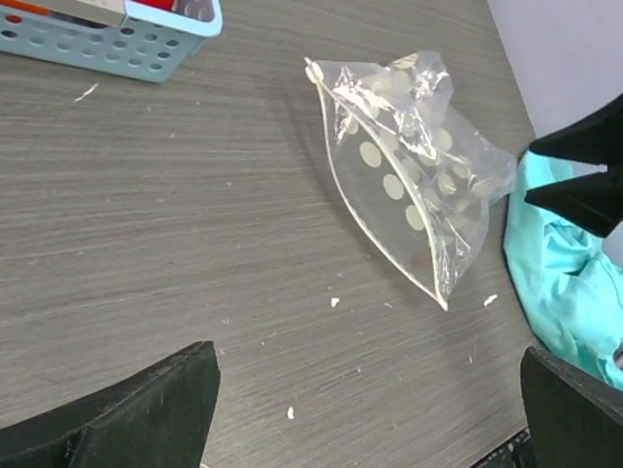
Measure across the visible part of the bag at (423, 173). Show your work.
Physical size ≈ 22.1 cm
Opposite edges: (343, 62), (479, 252)
Apparent size = √((479 − 343)² + (252 − 62)²) = 234 px
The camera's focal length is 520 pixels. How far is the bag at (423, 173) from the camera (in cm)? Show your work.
Depth = focal length × physical size ÷ apparent size = 520 × 22.1 ÷ 234 = 49.1 cm
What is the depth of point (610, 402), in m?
0.098
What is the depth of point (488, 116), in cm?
73.8
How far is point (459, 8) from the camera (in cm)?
77.2
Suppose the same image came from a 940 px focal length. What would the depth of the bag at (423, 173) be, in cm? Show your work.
Depth = focal length × physical size ÷ apparent size = 940 × 22.1 ÷ 234 = 88.8 cm
